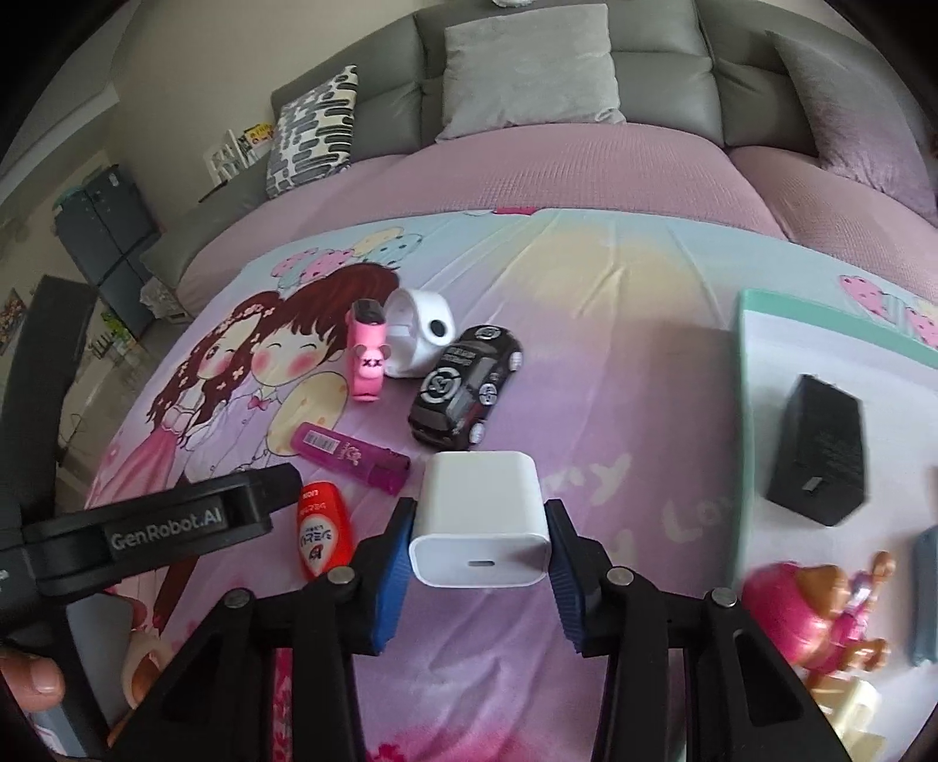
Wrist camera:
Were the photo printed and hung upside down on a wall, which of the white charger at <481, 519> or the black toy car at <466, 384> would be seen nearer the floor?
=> the black toy car
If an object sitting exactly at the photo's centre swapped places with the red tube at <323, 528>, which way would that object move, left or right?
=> left
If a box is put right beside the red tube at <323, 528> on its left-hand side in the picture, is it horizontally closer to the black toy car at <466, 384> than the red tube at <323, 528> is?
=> no
